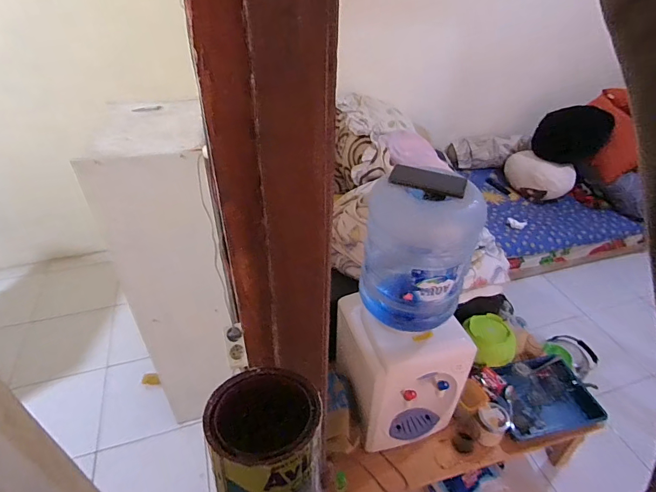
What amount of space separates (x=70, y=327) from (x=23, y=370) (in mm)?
252

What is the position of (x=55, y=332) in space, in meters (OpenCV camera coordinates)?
(-1.251, 0.395, 1.804)

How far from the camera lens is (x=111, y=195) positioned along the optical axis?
1.005 m

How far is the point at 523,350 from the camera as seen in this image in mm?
1520

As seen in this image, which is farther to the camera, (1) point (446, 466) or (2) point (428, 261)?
(1) point (446, 466)

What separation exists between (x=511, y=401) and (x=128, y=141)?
4.843ft

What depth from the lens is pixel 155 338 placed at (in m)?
1.291

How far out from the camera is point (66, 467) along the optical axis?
464mm

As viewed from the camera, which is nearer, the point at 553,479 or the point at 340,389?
the point at 340,389

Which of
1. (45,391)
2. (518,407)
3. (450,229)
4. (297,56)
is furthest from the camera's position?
(45,391)

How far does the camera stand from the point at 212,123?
345 mm

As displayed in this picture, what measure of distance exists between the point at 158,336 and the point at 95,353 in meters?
0.868

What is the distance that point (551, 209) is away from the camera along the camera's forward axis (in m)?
2.515

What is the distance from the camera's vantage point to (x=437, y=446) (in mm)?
1274

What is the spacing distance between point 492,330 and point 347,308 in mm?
685

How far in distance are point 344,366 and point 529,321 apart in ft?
5.295

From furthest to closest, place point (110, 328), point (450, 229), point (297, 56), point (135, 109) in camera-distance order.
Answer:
point (110, 328) → point (135, 109) → point (450, 229) → point (297, 56)

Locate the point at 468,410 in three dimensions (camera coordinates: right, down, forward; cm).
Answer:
(45.4, 53.3, 127.1)

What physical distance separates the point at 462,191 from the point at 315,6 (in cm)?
63.3

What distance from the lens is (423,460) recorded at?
1.254 meters

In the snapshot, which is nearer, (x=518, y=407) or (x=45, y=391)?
(x=518, y=407)

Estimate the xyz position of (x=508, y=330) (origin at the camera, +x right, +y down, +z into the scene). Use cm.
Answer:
(70.3, 33.0, 152.7)

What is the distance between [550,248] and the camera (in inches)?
88.56
